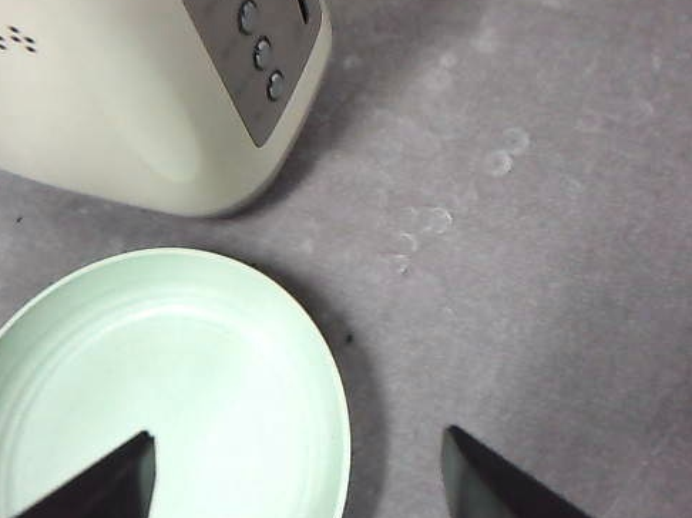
<question>Hit the toaster from its left side, as seen in the image: would it move toward the picture's middle?</question>
<answer>yes</answer>
<question>Suppose the toaster gets nudged to the right in the picture; would it end up more centred?</question>
<answer>yes</answer>
